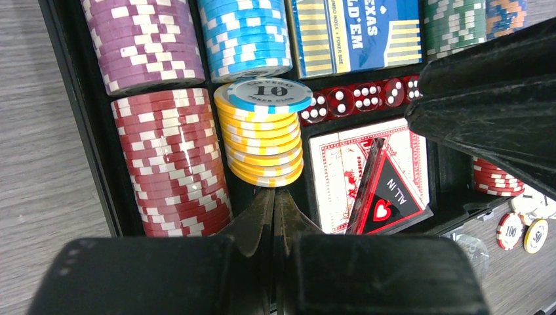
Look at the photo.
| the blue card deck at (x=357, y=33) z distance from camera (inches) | 6.3 |
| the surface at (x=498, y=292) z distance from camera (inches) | 11.8 |
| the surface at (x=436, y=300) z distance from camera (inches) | 1.2 |
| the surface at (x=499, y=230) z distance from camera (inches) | 11.2 |
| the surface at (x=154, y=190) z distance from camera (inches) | 4.4 |
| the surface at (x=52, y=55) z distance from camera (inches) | 5.1 |
